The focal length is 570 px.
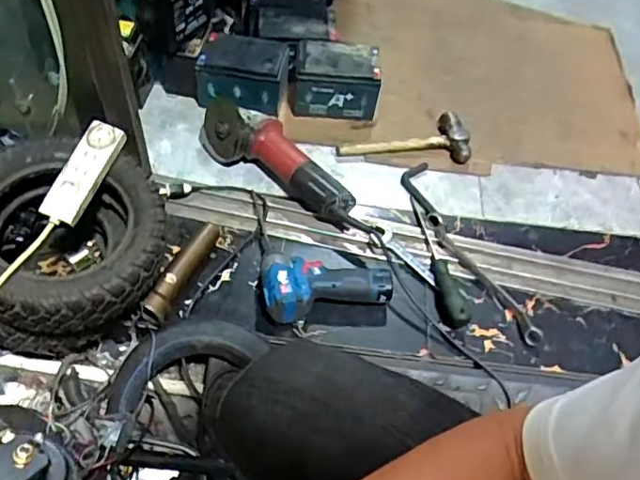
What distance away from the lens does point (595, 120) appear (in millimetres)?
1122

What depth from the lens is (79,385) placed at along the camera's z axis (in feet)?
2.557

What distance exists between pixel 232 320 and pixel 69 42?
0.410 meters

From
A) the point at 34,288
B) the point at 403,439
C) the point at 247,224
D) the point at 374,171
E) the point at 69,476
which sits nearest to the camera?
the point at 69,476

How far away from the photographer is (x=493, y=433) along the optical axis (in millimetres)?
357

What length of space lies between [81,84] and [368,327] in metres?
0.518

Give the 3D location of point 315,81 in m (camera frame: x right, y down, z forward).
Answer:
(-0.009, -0.282, 1.022)

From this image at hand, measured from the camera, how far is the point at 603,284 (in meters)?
0.911

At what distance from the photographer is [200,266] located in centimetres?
85.0

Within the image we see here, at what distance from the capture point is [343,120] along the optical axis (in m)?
1.076

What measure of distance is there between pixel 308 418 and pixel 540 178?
0.789 m

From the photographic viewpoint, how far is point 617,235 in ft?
3.228

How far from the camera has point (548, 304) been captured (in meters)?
0.881

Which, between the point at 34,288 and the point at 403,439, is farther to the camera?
the point at 34,288

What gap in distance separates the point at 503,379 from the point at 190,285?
46.9 cm

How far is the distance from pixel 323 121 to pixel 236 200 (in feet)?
0.844

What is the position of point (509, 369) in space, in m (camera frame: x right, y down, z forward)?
(0.270, 0.185, 0.814)

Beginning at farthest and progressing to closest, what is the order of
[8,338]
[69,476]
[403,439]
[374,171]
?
[374,171], [8,338], [403,439], [69,476]

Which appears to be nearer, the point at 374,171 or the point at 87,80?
the point at 87,80

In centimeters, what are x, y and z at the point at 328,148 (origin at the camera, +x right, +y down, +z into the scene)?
(1.4, -16.3, 102.4)

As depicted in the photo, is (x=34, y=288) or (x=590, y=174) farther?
(x=590, y=174)

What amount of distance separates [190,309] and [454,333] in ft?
1.266

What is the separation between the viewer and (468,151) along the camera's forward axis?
3.421ft
